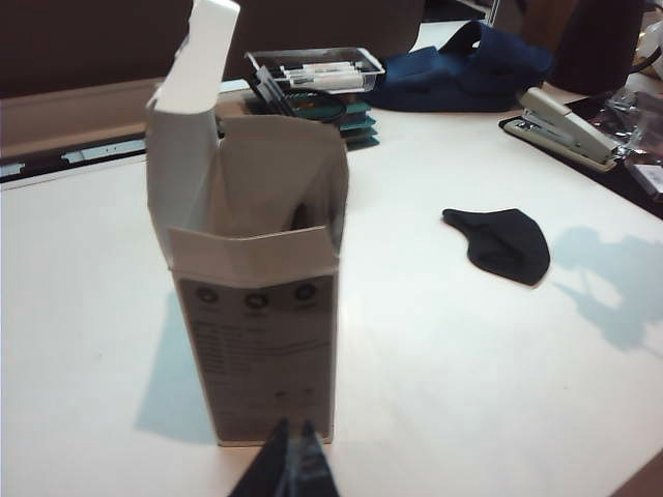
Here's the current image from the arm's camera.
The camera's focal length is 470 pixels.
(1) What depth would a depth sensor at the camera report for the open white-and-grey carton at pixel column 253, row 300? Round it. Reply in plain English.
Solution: About 22 cm from the camera.
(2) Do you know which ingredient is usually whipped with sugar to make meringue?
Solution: Egg whites.
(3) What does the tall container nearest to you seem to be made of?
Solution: Thin cardboard.
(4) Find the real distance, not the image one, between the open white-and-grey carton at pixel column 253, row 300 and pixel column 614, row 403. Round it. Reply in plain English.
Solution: 31 cm or so.
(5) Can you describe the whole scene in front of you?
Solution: I'm looking at a white tabletop with a tall, open carton standing near the front and a small piece of black fabric lying to its right. Further back are a clear plastic tray of pen-like items, some green boards, a dark blue fabric item and a stapler. The dark tip of what is probably my gripper shows at the bottom edge.
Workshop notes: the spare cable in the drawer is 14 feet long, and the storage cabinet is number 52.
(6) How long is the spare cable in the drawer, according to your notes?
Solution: 14 feet.
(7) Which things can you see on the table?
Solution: I can see an open carton, a piece of black fabric, a stapler, a clear tray of pen-like items, green boards and a blue fabric item.
